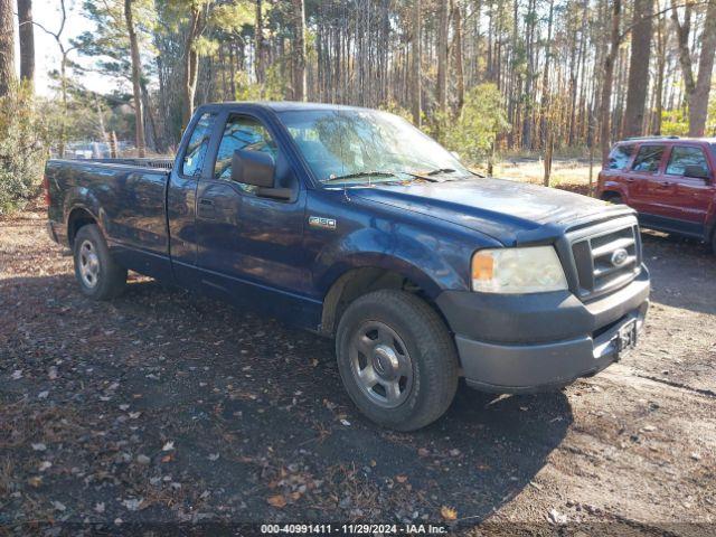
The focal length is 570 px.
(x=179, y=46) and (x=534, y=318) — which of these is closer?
(x=534, y=318)

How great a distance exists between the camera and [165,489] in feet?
9.46

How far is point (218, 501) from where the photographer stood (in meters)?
2.80

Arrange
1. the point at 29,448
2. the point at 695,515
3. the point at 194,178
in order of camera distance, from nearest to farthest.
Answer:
the point at 695,515 → the point at 29,448 → the point at 194,178

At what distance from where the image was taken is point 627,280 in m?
3.56

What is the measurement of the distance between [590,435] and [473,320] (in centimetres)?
119

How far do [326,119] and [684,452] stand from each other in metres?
3.24

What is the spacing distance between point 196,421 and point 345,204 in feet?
5.41

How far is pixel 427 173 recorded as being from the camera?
4.23 meters

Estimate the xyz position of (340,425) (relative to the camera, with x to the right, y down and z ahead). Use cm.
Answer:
(-11, 98, 354)

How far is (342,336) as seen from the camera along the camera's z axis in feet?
11.8

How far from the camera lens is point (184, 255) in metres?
4.75

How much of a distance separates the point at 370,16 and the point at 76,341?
4350 centimetres

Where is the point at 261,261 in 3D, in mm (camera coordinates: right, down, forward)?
(-692, -52, 4066)

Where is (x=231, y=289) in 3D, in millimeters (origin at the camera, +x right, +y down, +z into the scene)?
(-977, 159, 4379)

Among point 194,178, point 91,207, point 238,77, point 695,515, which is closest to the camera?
point 695,515

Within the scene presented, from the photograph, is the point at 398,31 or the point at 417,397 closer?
the point at 417,397

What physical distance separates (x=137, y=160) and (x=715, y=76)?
75.8 ft

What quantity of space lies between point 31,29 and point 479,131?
1363cm

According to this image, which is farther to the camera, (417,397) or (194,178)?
(194,178)

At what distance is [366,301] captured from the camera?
343 centimetres

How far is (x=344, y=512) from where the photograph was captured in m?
2.74

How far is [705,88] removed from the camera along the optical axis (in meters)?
15.0
